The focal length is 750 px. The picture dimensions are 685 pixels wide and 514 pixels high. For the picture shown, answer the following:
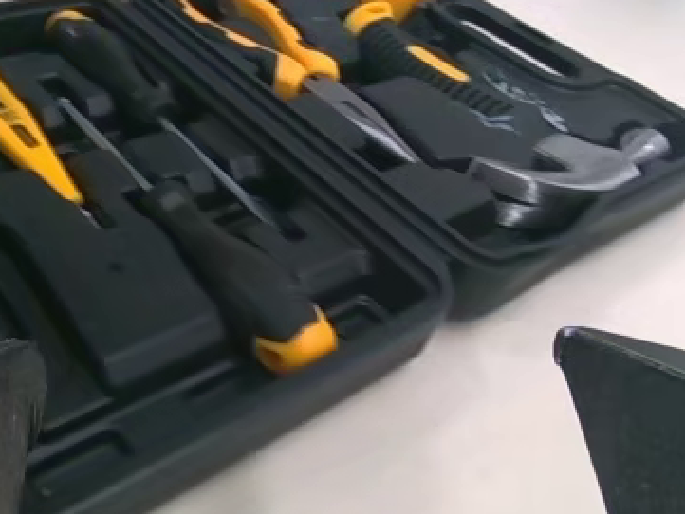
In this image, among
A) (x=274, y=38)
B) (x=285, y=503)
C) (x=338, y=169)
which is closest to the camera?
(x=285, y=503)

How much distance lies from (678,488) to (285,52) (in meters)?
0.29

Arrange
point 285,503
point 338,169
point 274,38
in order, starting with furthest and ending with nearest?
point 274,38 > point 338,169 > point 285,503

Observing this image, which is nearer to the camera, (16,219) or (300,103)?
(16,219)

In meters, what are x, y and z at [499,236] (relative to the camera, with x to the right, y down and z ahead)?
(0.056, -0.007, 0.281)

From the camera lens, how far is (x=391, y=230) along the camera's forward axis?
9.75 inches

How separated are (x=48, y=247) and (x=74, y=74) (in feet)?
0.34

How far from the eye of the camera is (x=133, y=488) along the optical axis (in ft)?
0.52

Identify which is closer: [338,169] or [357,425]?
[357,425]

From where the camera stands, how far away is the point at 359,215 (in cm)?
25.5

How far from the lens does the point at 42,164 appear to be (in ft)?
0.81

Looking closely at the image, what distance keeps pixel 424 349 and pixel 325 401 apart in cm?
4.9

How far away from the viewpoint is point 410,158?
29.4cm

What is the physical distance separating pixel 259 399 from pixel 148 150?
0.12m

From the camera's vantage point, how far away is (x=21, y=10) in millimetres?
309

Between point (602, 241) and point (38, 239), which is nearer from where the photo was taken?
point (38, 239)

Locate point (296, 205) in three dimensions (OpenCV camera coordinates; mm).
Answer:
(-17, -18, 260)

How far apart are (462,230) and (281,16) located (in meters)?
0.15

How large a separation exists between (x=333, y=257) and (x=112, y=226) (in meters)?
0.07

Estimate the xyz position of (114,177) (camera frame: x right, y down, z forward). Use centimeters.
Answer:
(-7.8, -2.7, 24.9)

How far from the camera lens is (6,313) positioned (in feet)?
0.68

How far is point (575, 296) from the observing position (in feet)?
0.90

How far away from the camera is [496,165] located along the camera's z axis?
290 millimetres
